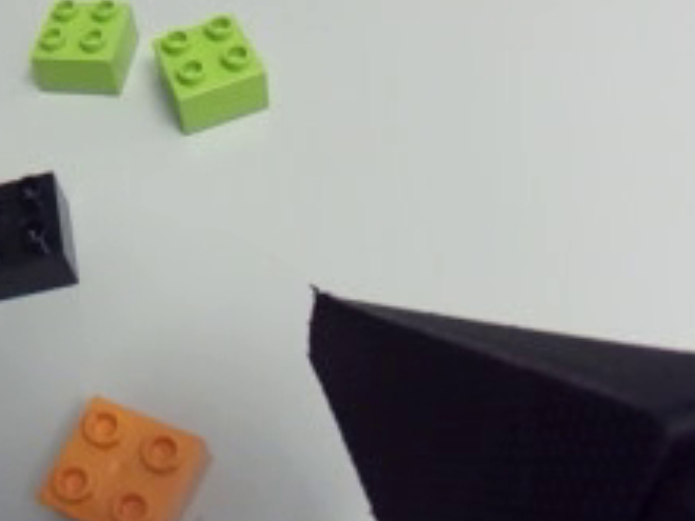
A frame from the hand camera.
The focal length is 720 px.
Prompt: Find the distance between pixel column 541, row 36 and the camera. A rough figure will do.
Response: 27 centimetres from the camera.

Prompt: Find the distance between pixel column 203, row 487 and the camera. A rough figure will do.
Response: 18 centimetres from the camera.

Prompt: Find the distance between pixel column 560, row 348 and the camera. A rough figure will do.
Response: 8 centimetres from the camera.

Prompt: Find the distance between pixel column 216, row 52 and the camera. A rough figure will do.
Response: 23 centimetres from the camera.

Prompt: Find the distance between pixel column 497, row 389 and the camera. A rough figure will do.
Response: 8 centimetres from the camera.

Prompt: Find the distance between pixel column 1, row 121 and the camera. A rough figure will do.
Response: 24 centimetres from the camera.

